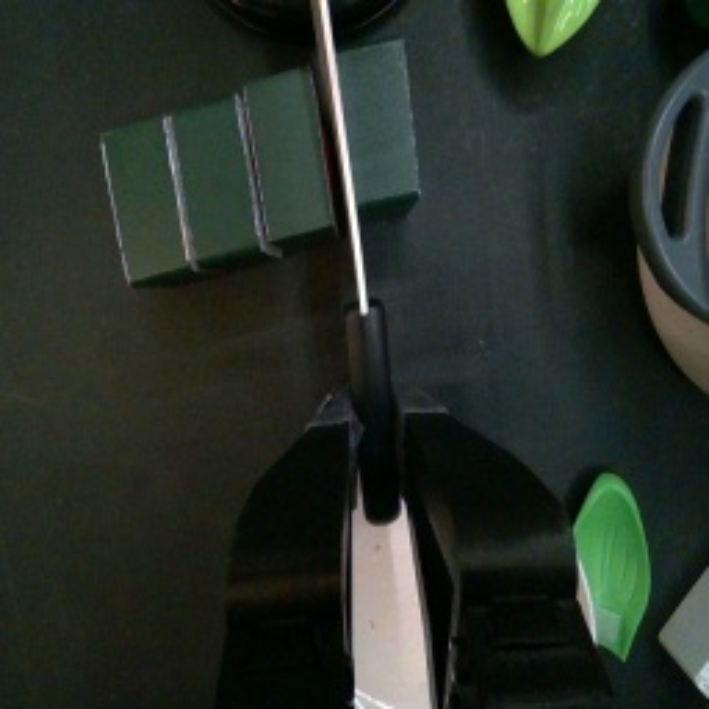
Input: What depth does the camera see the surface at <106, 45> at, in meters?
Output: Around 0.180 m
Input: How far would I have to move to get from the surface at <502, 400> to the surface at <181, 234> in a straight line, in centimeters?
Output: Around 13.3 cm
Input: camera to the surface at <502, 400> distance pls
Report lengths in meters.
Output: Around 0.183 m
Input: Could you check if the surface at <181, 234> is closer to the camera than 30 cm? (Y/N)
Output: Y
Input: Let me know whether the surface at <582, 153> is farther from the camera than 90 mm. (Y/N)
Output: Y
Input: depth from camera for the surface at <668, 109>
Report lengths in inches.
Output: Around 4.7 in
